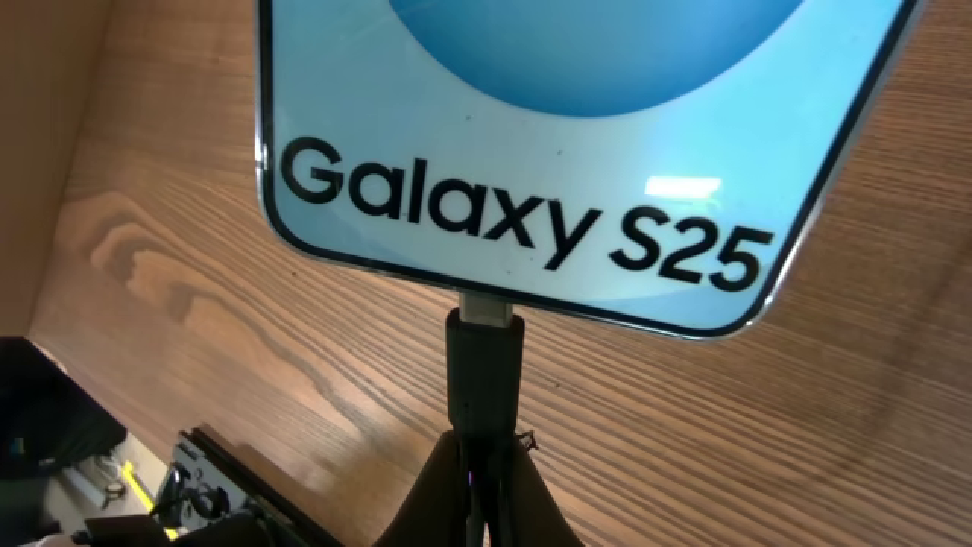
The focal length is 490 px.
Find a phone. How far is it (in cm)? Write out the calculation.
Position in the image: (565, 157)
Edge pixels: (257, 169), (839, 169)
Apparent size = 839 - 257 = 582 px
True size ≈ 7.0 cm
Distance = focal length × true size / apparent size = 490 × 7.0 / 582 = 5.9 cm
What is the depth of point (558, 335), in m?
0.323
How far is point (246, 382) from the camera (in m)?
0.456
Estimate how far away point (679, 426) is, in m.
0.284
